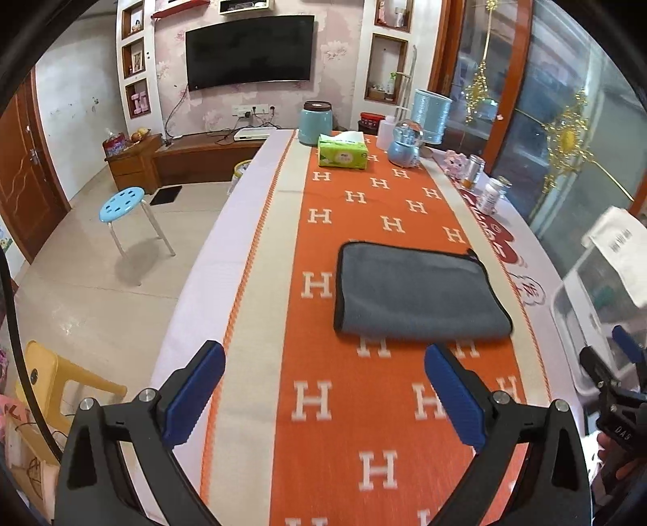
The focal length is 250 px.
> How far does the camera sit from the towel at (417, 295)?
about 0.366 metres
> What's the depth to the orange cloth at (364, 425)?
about 0.251 metres
> What's the camera's distance to the spot at pixel (261, 368)?
about 0.290 metres
> the spot at pixel (326, 195) vs the spot at pixel (387, 323), which is further away
the spot at pixel (326, 195)
> What depth does the camera see the spot at pixel (207, 170) at?
about 1.890 metres
> what is distance between the orange cloth at (364, 425) and the towel at (417, 295)
about 0.208 metres
> With the spot at pixel (410, 428) as zero, what's the depth of the spot at pixel (288, 72)?
about 1.293 metres
